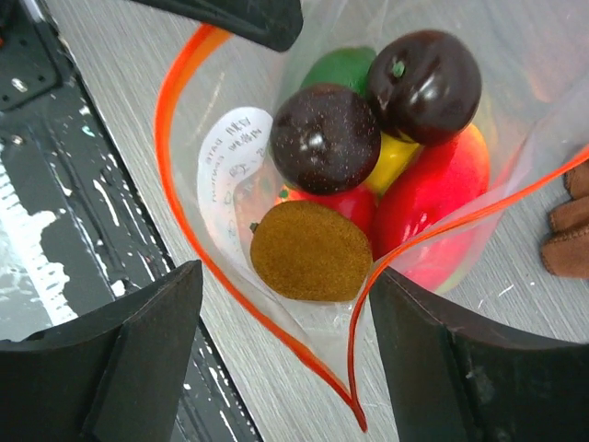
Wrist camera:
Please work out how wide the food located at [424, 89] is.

About 6.0 centimeters.

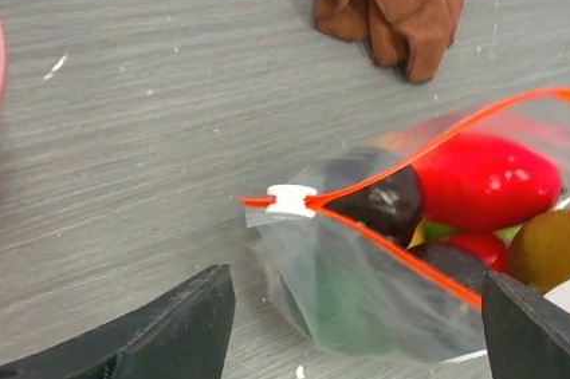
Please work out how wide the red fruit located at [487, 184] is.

About 7.3 centimeters.

